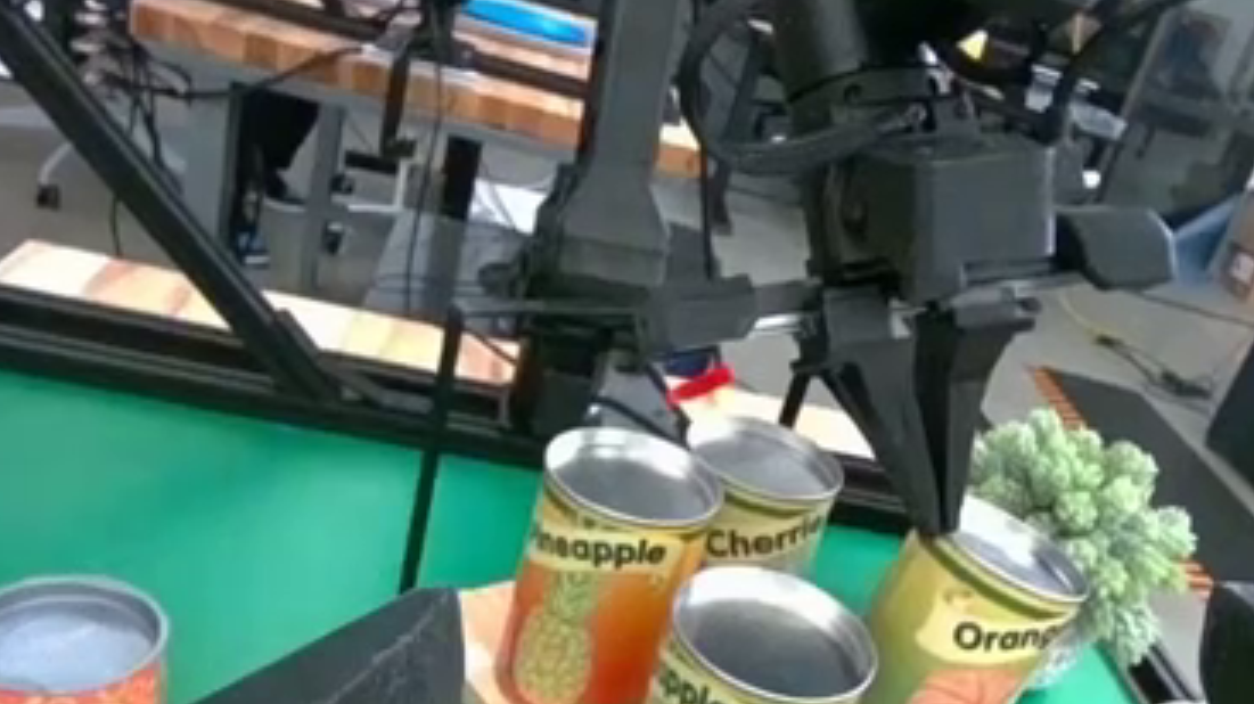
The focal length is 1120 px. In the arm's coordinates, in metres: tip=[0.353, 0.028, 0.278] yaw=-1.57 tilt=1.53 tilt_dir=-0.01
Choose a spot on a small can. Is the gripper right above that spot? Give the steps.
Small can: at (630, 504)
Where the gripper would land: below the picture
Error right in the picture ≈ -0.025 m
Error up in the picture ≈ 0.269 m
Picture right, in the arm's axes = (cos(yaw), sin(yaw)) = (cos(-1.57), sin(-1.57)) = (0.001, -1.000)
Picture up, in the arm's axes = (-sin(yaw), cos(yaw)) = (1.000, 0.001)
Move = error right × picture right + error up × picture up = -0.025 × (0.001, -1.000) + 0.269 × (1.000, 0.001) = (0.269, 0.025) m
New position = tip + move = (0.353, 0.028) + (0.269, 0.025) = (0.622, 0.053) m
Distance to move = √(0.269² + 0.025²) = 0.270 m
Lined up (within 0.02 m)? 0.270 ≥ 0.02, so no
